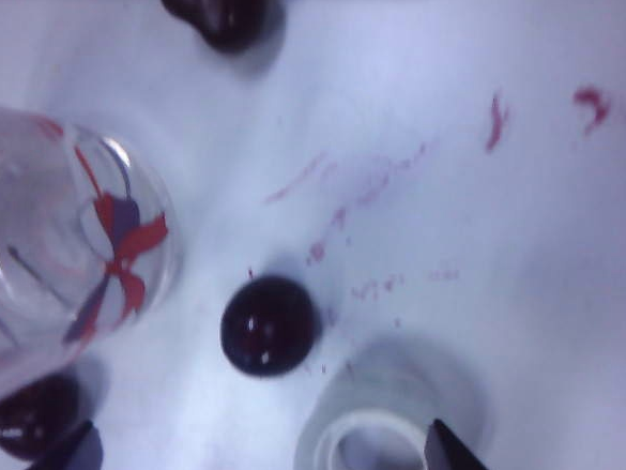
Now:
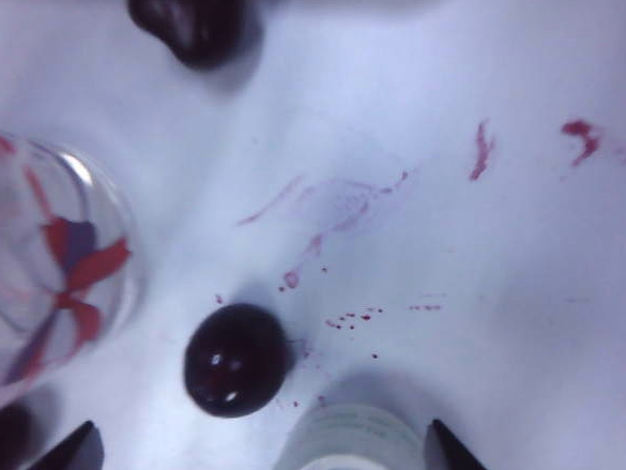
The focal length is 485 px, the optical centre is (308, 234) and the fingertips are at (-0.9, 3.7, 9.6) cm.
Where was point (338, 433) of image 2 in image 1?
[365, 390]
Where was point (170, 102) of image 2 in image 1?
[200, 86]
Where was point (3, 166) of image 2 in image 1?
[55, 146]
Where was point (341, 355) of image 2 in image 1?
[366, 323]
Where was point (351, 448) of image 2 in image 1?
[378, 403]
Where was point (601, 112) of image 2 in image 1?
[611, 80]
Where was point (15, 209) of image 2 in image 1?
[67, 185]
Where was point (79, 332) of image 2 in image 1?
[126, 302]
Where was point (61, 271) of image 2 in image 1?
[110, 243]
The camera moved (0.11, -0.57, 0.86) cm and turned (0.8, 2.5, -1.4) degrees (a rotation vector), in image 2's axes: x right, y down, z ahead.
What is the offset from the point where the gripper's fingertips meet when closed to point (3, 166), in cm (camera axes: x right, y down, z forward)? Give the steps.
Same point in image 1: (55, 146)
Lens distortion: small
Without the rotation = (55, 146) rotated by (-0.8, -2.5, 1.4) degrees = (30, 144)
Parallax in x = 30 - 3 = 27 px
Pixels from centre = 30 - 308 = -278 px
Depth = (focal length × move right - pixels from centre × move ahead) / parallax = (485 × 0.11 - (-278) × 0.86) / 27 = (53.35 - (-239.08)) / 27 = 292.43 / 27 = 10.8 cm
Right of the camera = (x - centre x) × depth / focal length = (3 - 308) × 10.8 / 485 = -6.8 cm
Down from the camera = (y - centre y) × depth / focal length = (166 - 234) × 10.8 / 485 = -1.5 cm
Offset = (right, down, depth) - fingertips = (-6.8, -1.5, 10.8) - (-0.9, 3.7, 9.6) = (-5.9, -5.2, 1.2) cm
Between the fingers? no
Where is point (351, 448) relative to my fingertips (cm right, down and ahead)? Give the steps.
Same point in image 1: (378, 403)
Lens distortion: small
Without the rotation = (378, 403) rotated by (-0.8, -2.5, 1.4) degrees = (353, 411)
Parallax in y = 411 - 448 = -37 px
Pixels from centre = 411 - 234 = 177 px
Depth = (focal length × move down - pixels from centre × move ahead) / parallax = (485 × (-0.57) - 177 × 0.86) / (-37) = (-276.45 - 152.22) / (-37) = -428.67 / (-37) = 11.6 cm
Right of the camera = (x - centre x) × depth / focal length = (351 - 308) × 11.6 / 485 = 1.0 cm
Down from the camera = (y - centre y) × depth / focal length = (448 - 234) × 11.6 / 485 = 5.1 cm
Offset = (right, down, depth) - fingertips = (1.0, 5.1, 11.6) - (-0.9, 3.7, 9.6) = (1.9, 1.4, 2.0) cm
Between the fingers? no
